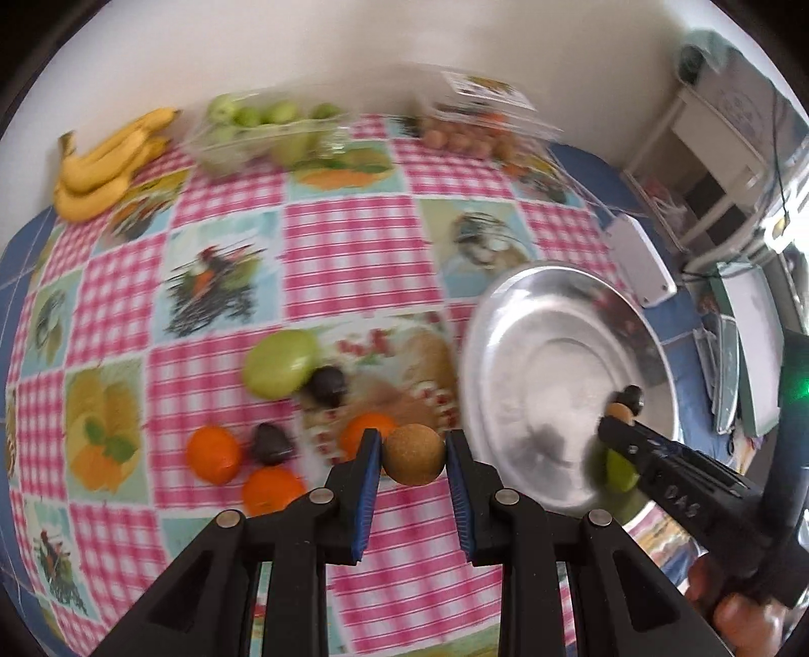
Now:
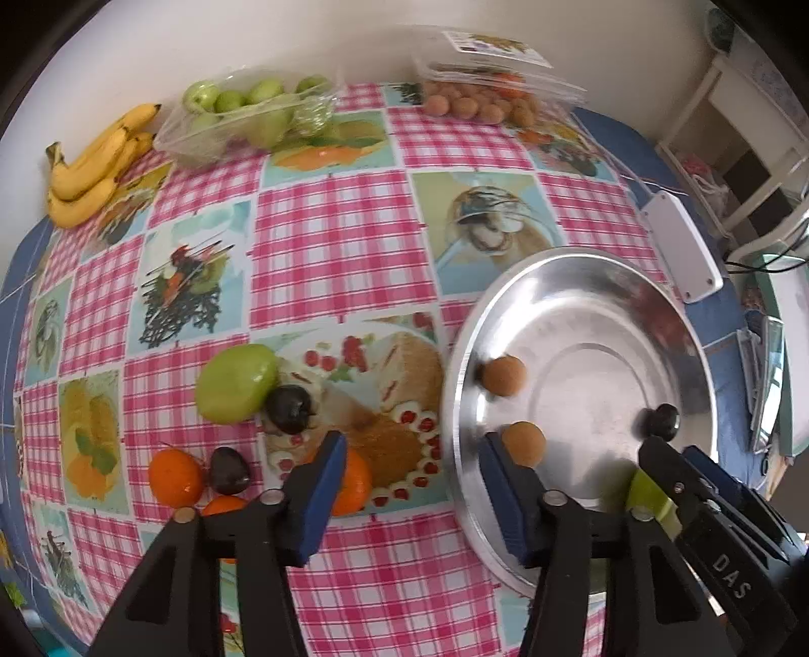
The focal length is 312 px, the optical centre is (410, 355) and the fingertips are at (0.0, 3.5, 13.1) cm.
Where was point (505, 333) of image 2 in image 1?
[499, 329]
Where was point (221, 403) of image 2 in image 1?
[271, 379]
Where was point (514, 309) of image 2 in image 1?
[504, 310]
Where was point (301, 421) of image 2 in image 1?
[339, 397]
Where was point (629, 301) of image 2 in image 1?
[596, 305]
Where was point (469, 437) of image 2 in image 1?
[476, 410]
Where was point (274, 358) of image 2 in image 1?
[314, 343]
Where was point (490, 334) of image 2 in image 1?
[487, 330]
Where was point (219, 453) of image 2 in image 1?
[261, 428]
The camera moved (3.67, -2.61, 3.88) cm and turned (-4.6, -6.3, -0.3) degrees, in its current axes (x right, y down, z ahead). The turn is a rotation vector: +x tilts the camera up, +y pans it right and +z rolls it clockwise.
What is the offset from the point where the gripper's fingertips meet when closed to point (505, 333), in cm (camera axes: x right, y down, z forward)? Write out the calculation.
Match in image 1: (499, 329)
Lens distortion: small
With the camera's turn undone = (499, 329) rotated by (4.6, 6.3, 0.3) degrees = (539, 303)
Shift in x = 539 - 505 = 34 px
Pixels from centre = 539 - 410 = 129 px
Depth = (focal length × move right - pixels from centre × move ahead) / shift = (312 × 3.67 - 129 × 3.88) / 34 = (1145.04 - 500.52) / 34 = 644.52 / 34 = 19.0 cm
Right of the camera ≈ 6.1 cm
Down from the camera ≈ -1.4 cm
From the fingertips = (right, down, depth) - fingertips = (6.1, -1.4, 19.0) - (0.0, 3.5, 13.1) = (6.1, -4.9, 5.9) cm
Between the fingers? no
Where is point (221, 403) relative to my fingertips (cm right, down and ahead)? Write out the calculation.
Match in image 1: (271, 379)
Lens distortion: too large to triangulate
Depth ≈ 14.1 cm
Right of the camera ≈ -9.9 cm
Down from the camera ≈ 2.5 cm
From the fingertips = (right, down, depth) - fingertips = (-9.9, 2.5, 14.1) - (0.0, 3.5, 13.1) = (-9.9, -1.0, 1.0) cm
Between the fingers? no
